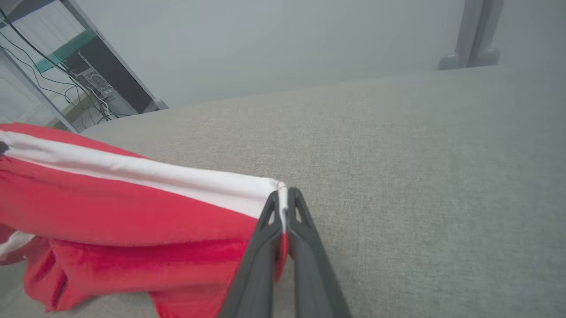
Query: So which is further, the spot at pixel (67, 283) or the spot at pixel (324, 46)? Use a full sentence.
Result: Depth comparison of the spot at pixel (67, 283) and the spot at pixel (324, 46): the farther is the spot at pixel (324, 46).
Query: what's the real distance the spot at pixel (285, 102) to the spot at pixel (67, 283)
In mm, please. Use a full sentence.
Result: As the crow flies, the spot at pixel (285, 102) to the spot at pixel (67, 283) is 301 millimeters.
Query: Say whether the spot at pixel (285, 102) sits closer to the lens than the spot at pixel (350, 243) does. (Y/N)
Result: N
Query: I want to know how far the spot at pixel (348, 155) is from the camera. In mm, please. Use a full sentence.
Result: The camera is separated from the spot at pixel (348, 155) by 200 millimeters.
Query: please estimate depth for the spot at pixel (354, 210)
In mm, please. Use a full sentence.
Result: In this image, the depth of the spot at pixel (354, 210) is roughly 163 millimeters.
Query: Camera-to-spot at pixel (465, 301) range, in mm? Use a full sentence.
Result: As far as I can tell, the spot at pixel (465, 301) is 113 millimeters from the camera.
